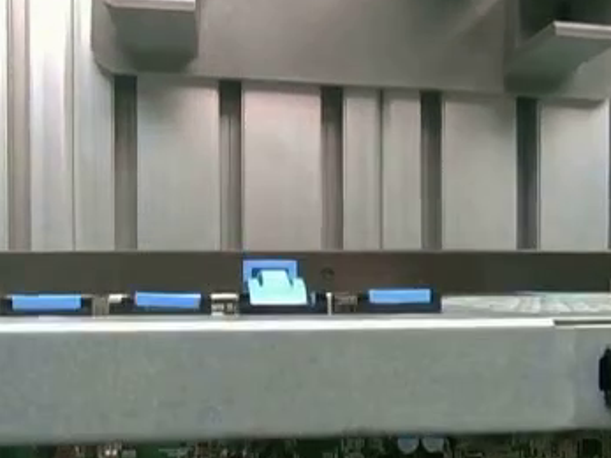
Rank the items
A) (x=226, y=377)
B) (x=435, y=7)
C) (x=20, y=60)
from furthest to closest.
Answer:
(x=435, y=7) > (x=20, y=60) > (x=226, y=377)

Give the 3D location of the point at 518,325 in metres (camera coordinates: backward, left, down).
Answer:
(-0.103, -0.032, 0.014)

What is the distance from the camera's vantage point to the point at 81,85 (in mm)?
262

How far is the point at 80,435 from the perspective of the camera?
0.303 feet

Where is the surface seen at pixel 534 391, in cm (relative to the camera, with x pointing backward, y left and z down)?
(-10.3, -3.4, 2.4)

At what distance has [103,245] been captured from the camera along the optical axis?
0.846ft

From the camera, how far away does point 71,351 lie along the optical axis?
94mm

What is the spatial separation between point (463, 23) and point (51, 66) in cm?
16.0

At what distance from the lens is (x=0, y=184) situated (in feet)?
0.837

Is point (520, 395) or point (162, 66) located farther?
point (162, 66)

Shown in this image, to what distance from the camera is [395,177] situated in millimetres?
278

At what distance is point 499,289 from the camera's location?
0.263m

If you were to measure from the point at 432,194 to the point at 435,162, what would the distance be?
13 mm

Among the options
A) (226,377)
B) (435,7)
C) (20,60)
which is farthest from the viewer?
(435,7)

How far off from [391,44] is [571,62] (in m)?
0.067

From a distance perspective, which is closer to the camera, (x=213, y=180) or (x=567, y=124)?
(x=213, y=180)

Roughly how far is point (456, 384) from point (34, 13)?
228 millimetres

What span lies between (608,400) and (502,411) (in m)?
0.017

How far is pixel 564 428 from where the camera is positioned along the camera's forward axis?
4.07 inches

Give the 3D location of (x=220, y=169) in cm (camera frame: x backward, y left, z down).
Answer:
(-26.9, 3.3, -2.2)

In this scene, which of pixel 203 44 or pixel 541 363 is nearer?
pixel 541 363

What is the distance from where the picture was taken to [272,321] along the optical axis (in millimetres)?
99

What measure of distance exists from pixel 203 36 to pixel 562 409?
206 mm
